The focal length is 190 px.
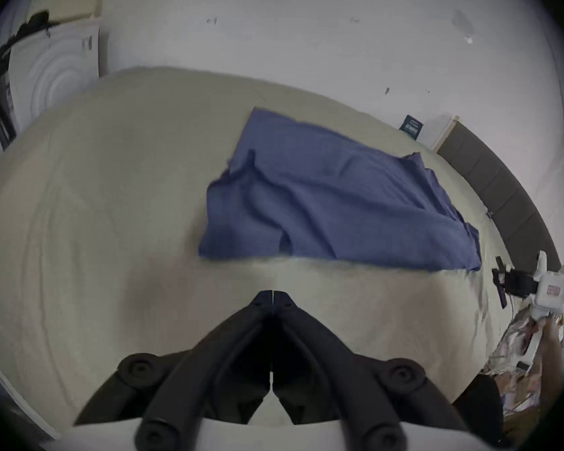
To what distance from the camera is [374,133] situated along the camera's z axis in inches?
23.36

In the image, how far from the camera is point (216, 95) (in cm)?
40.6

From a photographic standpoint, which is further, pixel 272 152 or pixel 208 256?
pixel 272 152

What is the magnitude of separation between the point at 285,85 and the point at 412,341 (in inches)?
38.76

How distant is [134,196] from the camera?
0.171 m

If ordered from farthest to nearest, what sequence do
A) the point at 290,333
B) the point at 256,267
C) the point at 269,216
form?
the point at 269,216 > the point at 256,267 > the point at 290,333

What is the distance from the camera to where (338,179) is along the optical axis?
286 millimetres

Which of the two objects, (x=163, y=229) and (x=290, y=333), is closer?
(x=290, y=333)

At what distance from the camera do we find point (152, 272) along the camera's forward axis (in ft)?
0.455

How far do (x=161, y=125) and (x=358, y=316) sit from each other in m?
0.408

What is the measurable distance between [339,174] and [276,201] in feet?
0.461

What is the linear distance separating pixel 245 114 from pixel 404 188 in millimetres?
370

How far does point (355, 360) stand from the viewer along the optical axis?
0.055 m

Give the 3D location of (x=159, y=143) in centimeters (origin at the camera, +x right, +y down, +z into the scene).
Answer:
(-18.6, -12.3, 23.2)

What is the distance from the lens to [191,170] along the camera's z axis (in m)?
0.220

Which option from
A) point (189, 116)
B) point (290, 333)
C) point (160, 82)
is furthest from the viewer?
point (160, 82)

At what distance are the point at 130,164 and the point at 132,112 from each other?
202 mm

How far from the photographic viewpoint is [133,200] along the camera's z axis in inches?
6.63

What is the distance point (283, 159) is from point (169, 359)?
10.99 inches

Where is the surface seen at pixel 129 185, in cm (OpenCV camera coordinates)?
(-18.3, -4.6, 17.7)

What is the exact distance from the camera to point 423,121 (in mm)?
920

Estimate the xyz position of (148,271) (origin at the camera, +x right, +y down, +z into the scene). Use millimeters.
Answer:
(-116, 42, 137)

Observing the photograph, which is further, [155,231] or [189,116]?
[189,116]
